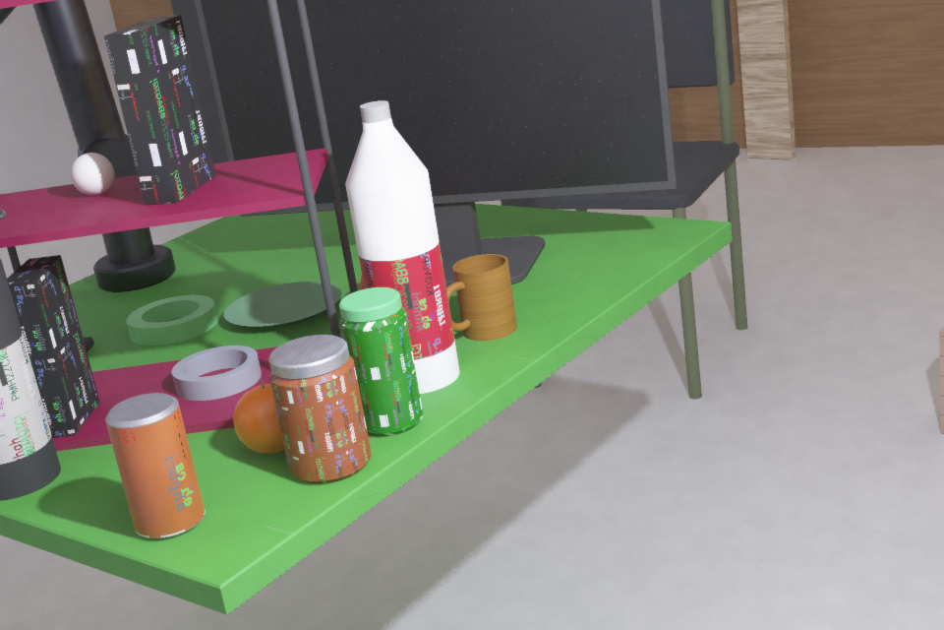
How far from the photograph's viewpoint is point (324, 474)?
126.7 cm

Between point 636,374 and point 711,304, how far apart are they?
43.1 centimetres

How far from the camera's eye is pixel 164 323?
1.700 m

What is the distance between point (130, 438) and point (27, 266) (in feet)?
1.152

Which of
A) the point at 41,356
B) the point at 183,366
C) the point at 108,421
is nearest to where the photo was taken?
the point at 108,421

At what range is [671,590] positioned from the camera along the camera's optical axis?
2.211 metres

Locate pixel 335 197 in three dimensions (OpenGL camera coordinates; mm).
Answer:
(-158, 136, -1535)

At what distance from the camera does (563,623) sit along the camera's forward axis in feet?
7.106

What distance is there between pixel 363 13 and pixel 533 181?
309mm

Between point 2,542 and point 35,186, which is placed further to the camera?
point 35,186

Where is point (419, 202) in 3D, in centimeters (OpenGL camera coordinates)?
(-5.5, 11.7, -137.8)

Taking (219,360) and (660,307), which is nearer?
(219,360)

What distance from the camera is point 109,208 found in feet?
4.599

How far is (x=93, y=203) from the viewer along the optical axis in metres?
1.431

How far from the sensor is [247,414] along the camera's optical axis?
132.3cm

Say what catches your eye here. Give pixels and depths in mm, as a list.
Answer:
- bottle (402, 241): 1380 mm
- ball (92, 173): 1436 mm

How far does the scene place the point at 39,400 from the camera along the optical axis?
1356 mm

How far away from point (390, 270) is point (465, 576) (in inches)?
42.48
